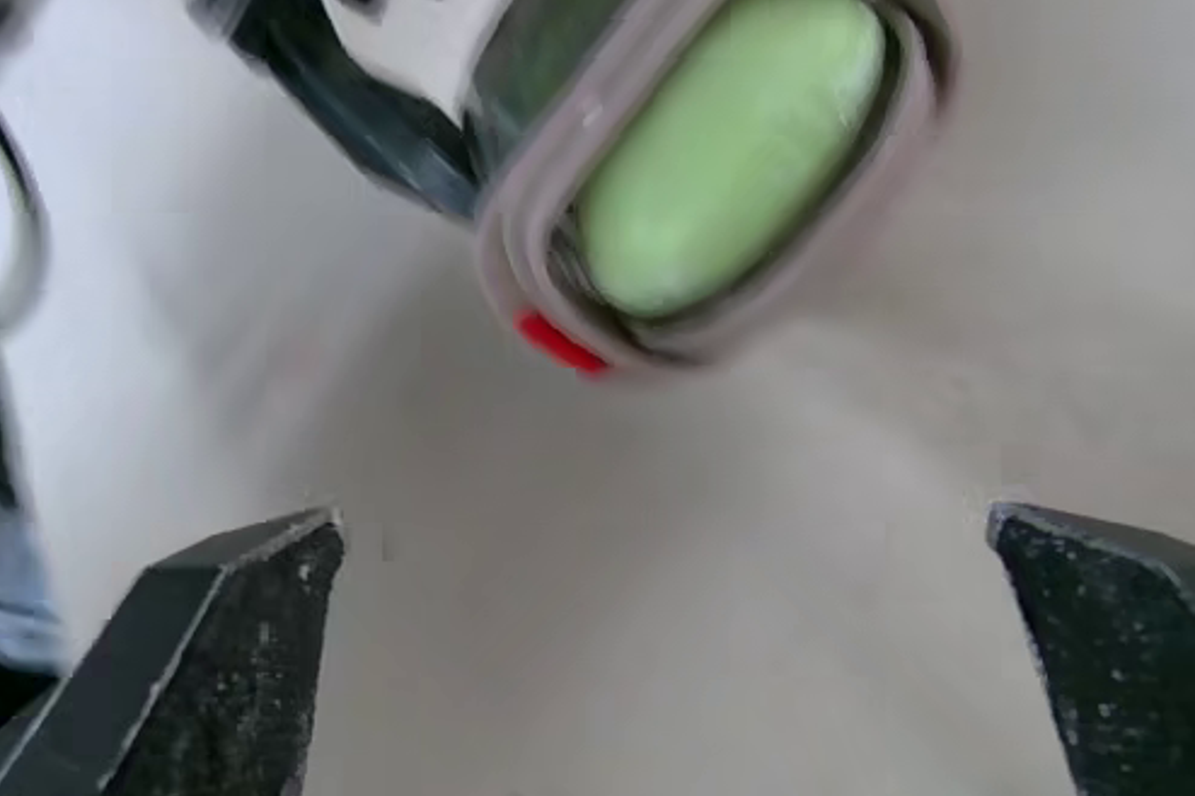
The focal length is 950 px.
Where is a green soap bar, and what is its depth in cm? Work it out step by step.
Position in the image: (746, 134)
Endpoints: (657, 92), (809, 207)
Size in pixels = √((809 - 657)² + (207 - 92)²) = 191 px
True size ≈ 2.5 cm
Depth = focal length × true size / size in pixels = 950 × 2.5 / 191 = 12.4 cm
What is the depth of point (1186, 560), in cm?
7.5
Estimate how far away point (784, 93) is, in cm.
11.9
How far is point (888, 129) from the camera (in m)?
0.12
